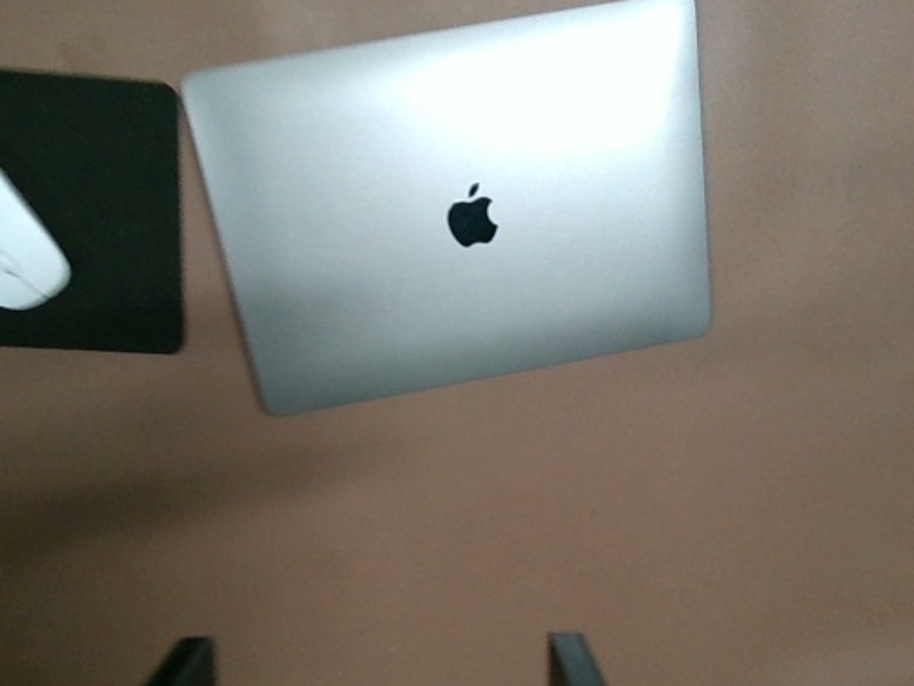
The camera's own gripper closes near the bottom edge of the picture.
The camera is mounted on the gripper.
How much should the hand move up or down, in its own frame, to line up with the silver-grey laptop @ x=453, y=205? up by 0.15 metres
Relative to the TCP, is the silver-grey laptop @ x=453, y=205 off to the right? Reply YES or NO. YES
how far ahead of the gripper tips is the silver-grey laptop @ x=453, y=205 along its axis 0.28 metres
